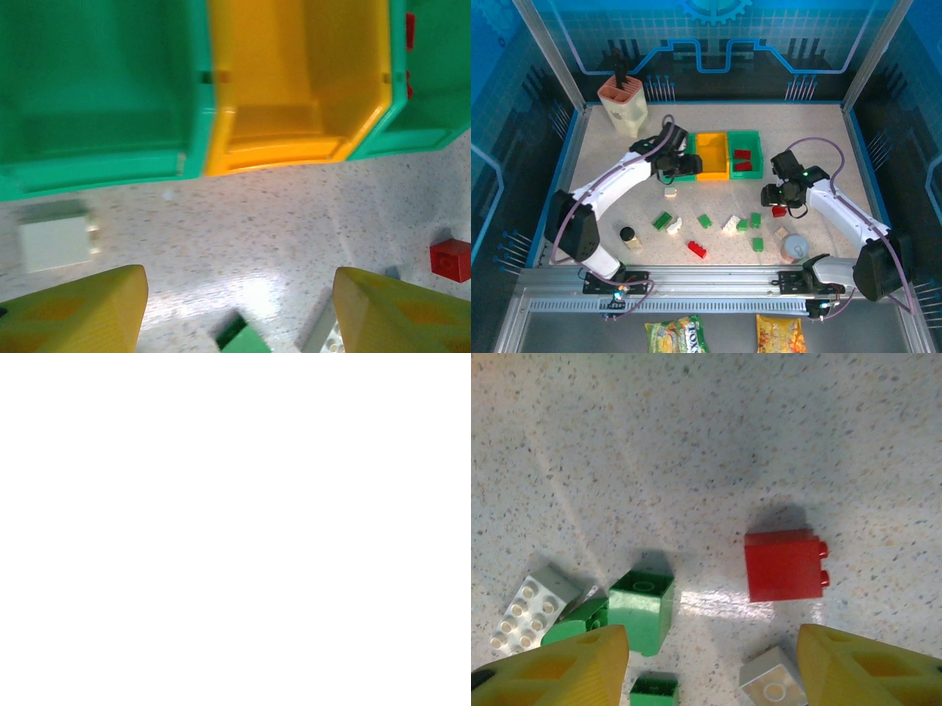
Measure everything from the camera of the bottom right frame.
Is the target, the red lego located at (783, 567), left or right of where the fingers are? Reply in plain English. Aligning the TCP with the red lego located at (783, 567) requires a shift to the right.
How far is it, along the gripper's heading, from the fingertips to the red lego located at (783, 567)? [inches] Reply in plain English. The remaining forward travel before the fingers are even with the red lego located at (783, 567) is 2 inches.
